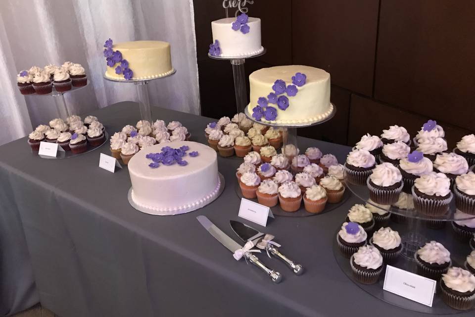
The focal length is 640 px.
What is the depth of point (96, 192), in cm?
174.6
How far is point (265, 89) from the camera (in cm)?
151.9
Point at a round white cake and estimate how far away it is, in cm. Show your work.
Pixel: (174, 180)
Opposite edges: (132, 185), (217, 174)
Size in pixels = √((217 − 132)² + (185 − 174)²) = 86 px
True size ≈ 21.8 cm
Distance from the camera = focal length × true size / size in pixels = 640 × 21.8 / 86 = 162.2 cm
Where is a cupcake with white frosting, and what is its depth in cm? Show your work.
Pixel: (366, 264)
Opposite edges: (366, 245), (367, 284)
Size in pixels = √((367 − 366)² + (284 − 245)²) = 39 px
True size ≈ 7.8 cm
Distance from the camera = focal length × true size / size in pixels = 640 × 7.8 / 39 = 128.0 cm
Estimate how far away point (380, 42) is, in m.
2.170
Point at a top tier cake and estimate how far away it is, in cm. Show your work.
Pixel: (290, 94)
Opposite edges: (250, 94), (329, 95)
Size in pixels = √((329 − 250)² + (95 − 94)²) = 79 px
True size ≈ 18.8 cm
Distance from the camera = focal length × true size / size in pixels = 640 × 18.8 / 79 = 152.3 cm
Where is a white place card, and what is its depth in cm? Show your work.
Pixel: (409, 285)
Opposite edges: (385, 275), (433, 295)
Size in pixels = √((433 − 385)² + (295 − 275)²) = 52 px
True size ≈ 10.3 cm
Distance from the camera = focal length × true size / size in pixels = 640 × 10.3 / 52 = 126.8 cm
